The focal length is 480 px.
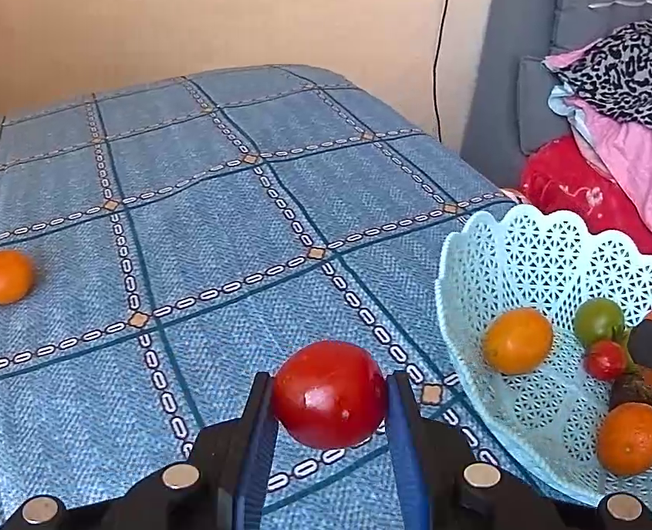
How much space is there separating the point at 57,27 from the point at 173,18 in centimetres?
29.6

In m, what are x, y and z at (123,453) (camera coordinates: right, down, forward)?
(-0.101, 0.094, 0.210)

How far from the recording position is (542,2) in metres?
1.297

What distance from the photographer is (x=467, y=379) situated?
17.6cm

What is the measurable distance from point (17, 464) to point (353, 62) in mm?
1361

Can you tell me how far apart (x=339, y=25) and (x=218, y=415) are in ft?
4.120

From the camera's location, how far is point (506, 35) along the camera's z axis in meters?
1.367

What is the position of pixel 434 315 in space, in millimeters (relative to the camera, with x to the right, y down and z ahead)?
(67, 31, 286)

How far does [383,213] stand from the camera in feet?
1.204

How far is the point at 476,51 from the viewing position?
146.6 cm

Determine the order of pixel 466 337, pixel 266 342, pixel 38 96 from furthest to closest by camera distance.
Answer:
pixel 38 96, pixel 266 342, pixel 466 337

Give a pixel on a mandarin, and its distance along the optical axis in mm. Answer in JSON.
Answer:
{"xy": [5, 276], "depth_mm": 257}

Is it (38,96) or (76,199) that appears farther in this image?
(38,96)

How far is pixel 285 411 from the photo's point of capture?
0.358ft

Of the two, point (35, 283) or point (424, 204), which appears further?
point (424, 204)

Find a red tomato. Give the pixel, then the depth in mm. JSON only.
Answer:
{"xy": [331, 393], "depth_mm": 107}

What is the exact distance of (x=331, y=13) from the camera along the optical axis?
1.195 m

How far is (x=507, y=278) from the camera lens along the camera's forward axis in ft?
0.945

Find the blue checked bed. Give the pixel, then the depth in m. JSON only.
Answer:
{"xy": [180, 187], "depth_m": 0.378}

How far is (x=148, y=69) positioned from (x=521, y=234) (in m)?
1.091
